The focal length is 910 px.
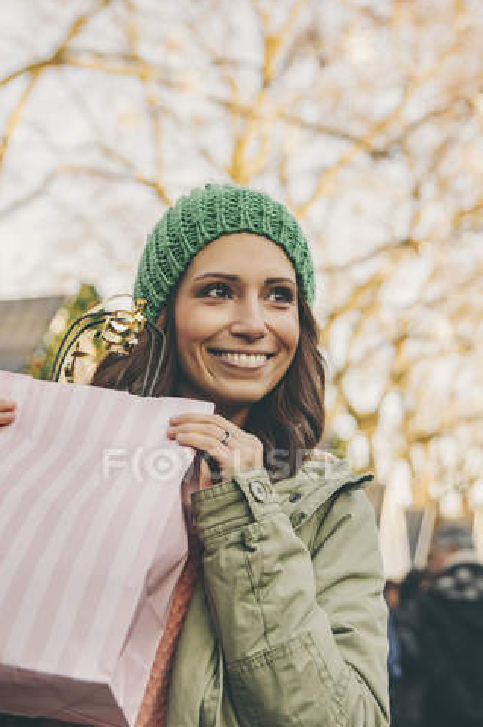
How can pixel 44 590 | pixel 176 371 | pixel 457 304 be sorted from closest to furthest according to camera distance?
pixel 44 590 → pixel 176 371 → pixel 457 304

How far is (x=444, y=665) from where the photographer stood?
5.49 meters

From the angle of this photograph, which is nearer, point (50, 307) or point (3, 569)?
point (3, 569)

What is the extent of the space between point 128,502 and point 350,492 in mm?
521

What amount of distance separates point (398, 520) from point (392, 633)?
84.0 ft

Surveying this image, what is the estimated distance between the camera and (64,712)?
1334mm

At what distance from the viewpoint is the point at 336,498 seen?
1717mm

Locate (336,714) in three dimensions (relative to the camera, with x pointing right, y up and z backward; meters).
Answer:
(0.15, -0.56, -1.45)

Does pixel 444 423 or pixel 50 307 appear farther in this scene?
pixel 444 423

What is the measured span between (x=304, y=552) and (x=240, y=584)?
14cm

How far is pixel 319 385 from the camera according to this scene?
6.88ft

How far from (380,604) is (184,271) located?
0.79 m

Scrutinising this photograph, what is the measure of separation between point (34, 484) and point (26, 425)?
0.43 ft

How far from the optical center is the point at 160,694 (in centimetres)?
151

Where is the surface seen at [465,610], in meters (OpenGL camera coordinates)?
(1.37, -1.52, -5.57)

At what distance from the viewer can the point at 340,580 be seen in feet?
5.44

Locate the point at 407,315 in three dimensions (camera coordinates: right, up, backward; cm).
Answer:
(277, 80, -1516)

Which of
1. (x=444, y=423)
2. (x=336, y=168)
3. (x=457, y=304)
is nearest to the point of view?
(x=336, y=168)

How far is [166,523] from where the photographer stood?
1364 millimetres

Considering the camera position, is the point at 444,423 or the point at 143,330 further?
the point at 444,423

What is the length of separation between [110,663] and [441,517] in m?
30.5

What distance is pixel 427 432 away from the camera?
77.1 ft

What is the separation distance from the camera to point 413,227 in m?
13.0
